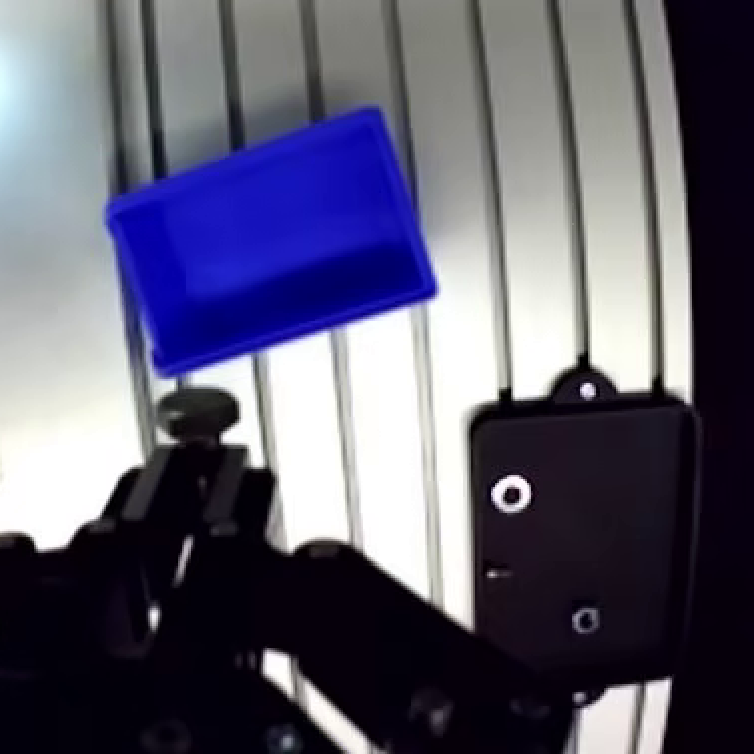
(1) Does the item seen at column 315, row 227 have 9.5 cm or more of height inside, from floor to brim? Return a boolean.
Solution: false
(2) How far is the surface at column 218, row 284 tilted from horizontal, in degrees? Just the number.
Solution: 1
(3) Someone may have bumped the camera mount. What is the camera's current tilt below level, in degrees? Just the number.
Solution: 80
